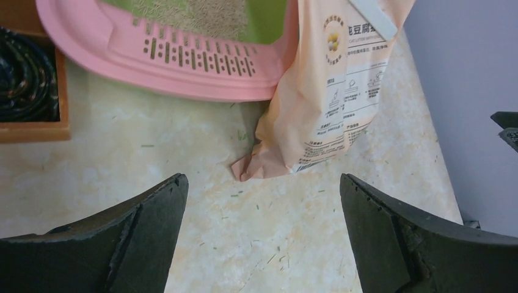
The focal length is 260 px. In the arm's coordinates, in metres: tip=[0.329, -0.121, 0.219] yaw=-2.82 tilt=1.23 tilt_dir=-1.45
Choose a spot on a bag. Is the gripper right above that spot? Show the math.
Bag: at (322, 109)
Where the gripper would land: (179, 207)
Gap right in the picture: about 0.107 m
Gap up in the picture: about 0.096 m
Picture right, in the arm's axes = (cos(yaw), sin(yaw)) = (cos(-2.82), sin(-2.82)) = (-0.949, -0.316)
Picture up, in the arm's axes = (-sin(yaw), cos(yaw)) = (0.316, -0.949)
Move = gap right * picture right + gap up * picture up = 0.107 * (-0.949, -0.316) + 0.096 * (0.316, -0.949) = (-0.071, -0.125) m
New position = tip + move = (0.329, -0.121) + (-0.071, -0.125) = (0.258, -0.246) m
Length of the move = sqrt((-0.071)^2 + (-0.125)^2) = 0.144 m
Lined up (within 0.02 m)? 0.144 >= 0.02, so no
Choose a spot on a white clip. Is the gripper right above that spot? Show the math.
White clip: at (372, 18)
Where the gripper would land: (179, 207)
Gap right in the picture: about 0.185 m
Gap up in the picture: about 0.237 m
Picture right, in the arm's axes = (cos(yaw), sin(yaw)) = (cos(-2.82), sin(-2.82)) = (-0.949, -0.316)
Picture up, in the arm's axes = (-sin(yaw), cos(yaw)) = (0.316, -0.949)
Move = gap right * picture right + gap up * picture up = 0.185 * (-0.949, -0.316) + 0.237 * (0.316, -0.949) = (-0.101, -0.283) m
New position = tip + move = (0.329, -0.121) + (-0.101, -0.283) = (0.228, -0.404) m
Length of the move = sqrt((-0.101)^2 + (-0.283)^2) = 0.300 m
Lined up (within 0.02 m)? 0.300 >= 0.02, so no
